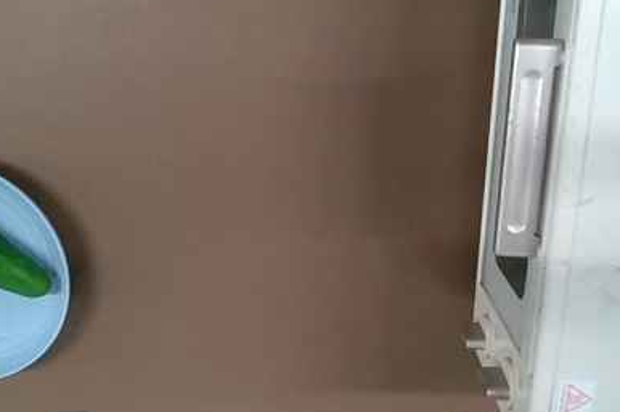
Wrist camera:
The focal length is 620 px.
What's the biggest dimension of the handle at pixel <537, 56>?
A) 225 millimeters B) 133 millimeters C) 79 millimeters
B

